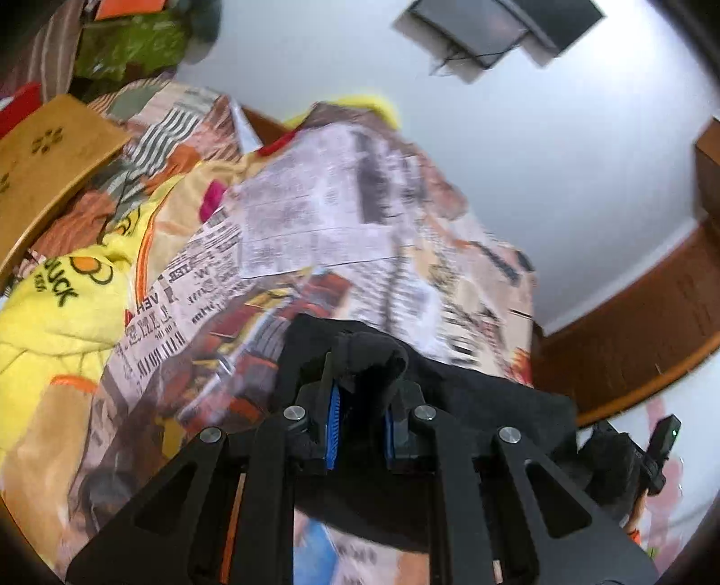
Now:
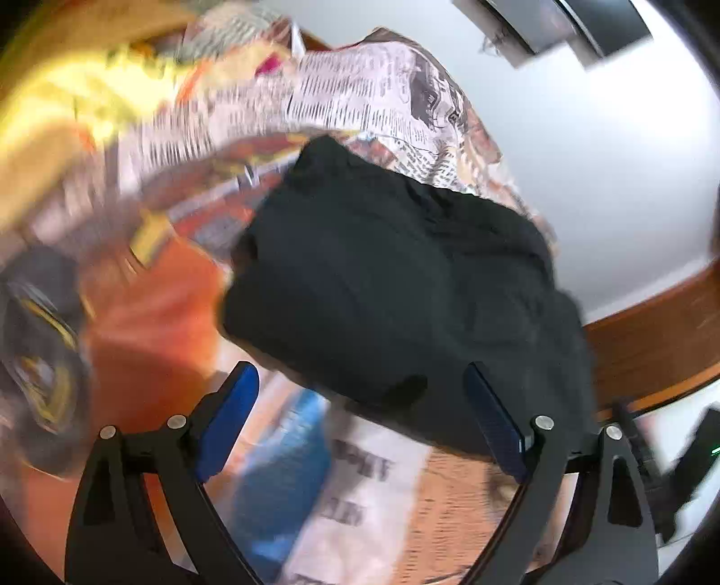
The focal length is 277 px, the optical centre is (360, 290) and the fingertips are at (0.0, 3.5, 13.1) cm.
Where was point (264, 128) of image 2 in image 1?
[222, 297]
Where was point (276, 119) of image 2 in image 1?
[231, 281]
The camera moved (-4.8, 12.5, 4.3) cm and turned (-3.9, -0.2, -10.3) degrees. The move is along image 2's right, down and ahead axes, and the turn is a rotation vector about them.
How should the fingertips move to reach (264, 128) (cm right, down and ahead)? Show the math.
In image 1: (222, 297)
Lens distortion: too large to triangulate
Depth by eye ≈ 22.3 cm
Right of the camera ≈ -9.3 cm
Down from the camera ≈ -15.6 cm
Offset = (right, down, depth) − fingertips = (-9.3, -15.6, 22.3) − (0.0, 3.5, 13.1) = (-9.3, -19.1, 9.2) cm
Between the fingers? no
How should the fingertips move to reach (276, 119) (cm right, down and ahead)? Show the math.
In image 1: (231, 281)
Lens distortion: too large to triangulate
Depth by eye ≈ 23.8 cm
Right of the camera ≈ -8.8 cm
Down from the camera ≈ -17.6 cm
Offset = (right, down, depth) − fingertips = (-8.8, -17.6, 23.8) − (0.0, 3.5, 13.1) = (-8.8, -21.1, 10.7) cm
Between the fingers? no
